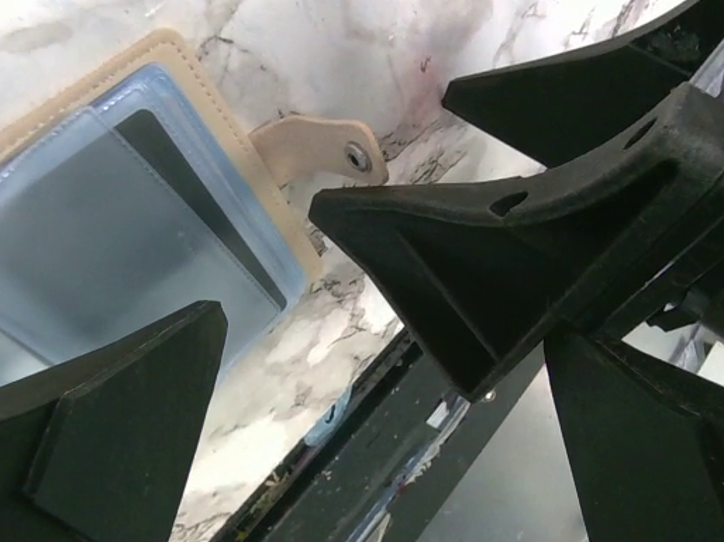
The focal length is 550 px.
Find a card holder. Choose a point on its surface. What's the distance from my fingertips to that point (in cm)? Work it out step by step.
Where the fingertips would meet: at (377, 322), depth ≈ 14.9 cm
Card holder: at (76, 247), depth ≈ 14.2 cm
Forward = object depth - fingertip depth = 14.2 - 14.9 = -0.7 cm
Right of the fingertips ≈ -7.8 cm
Down from the fingertips ≈ -2.0 cm
Distance = sqrt(forward^2 + right^2 + down^2) = sqrt((-0.7)^2 + (-7.8)^2 + (-2.0)^2) = 8.1 cm
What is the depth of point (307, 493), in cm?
26.6
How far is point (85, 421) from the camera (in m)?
0.086
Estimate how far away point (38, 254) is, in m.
0.136
